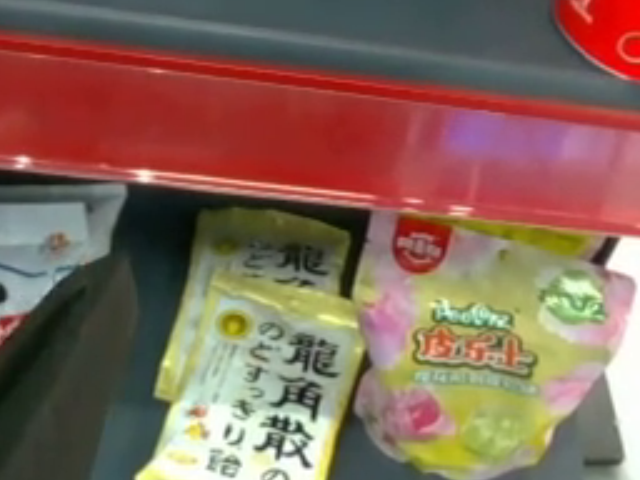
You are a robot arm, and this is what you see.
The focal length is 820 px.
Out of point (218, 376) and point (178, 113), the one further from the camera is point (218, 376).
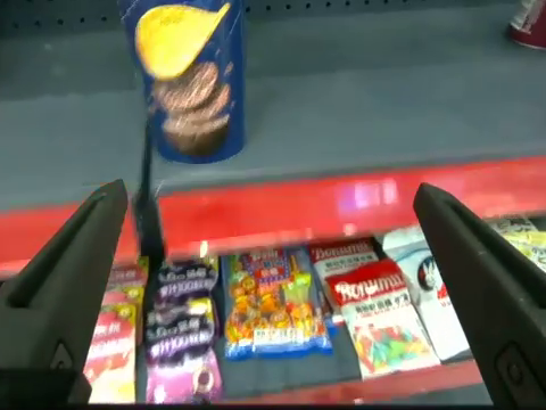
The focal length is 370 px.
Out of point (424, 156) and point (292, 34), the one further from the camera is point (292, 34).
